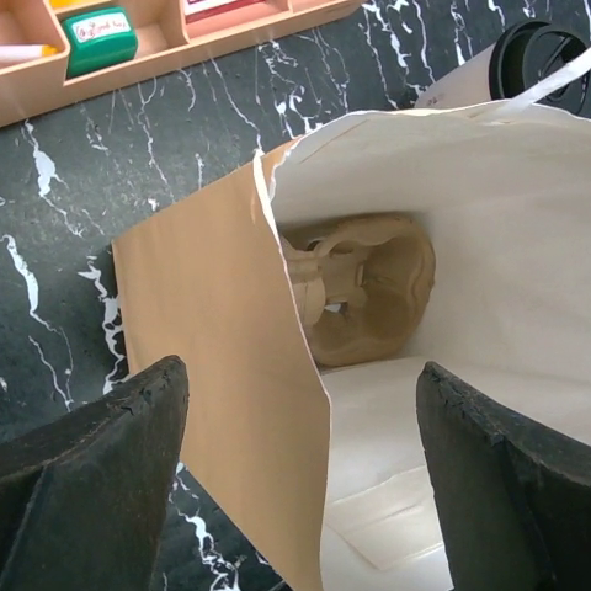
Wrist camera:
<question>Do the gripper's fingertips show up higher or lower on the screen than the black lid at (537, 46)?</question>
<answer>Lower</answer>
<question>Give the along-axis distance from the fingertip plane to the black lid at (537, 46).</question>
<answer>28.1 cm</answer>
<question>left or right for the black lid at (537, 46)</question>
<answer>Right</answer>
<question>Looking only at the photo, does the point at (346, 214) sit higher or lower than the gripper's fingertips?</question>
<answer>Higher</answer>
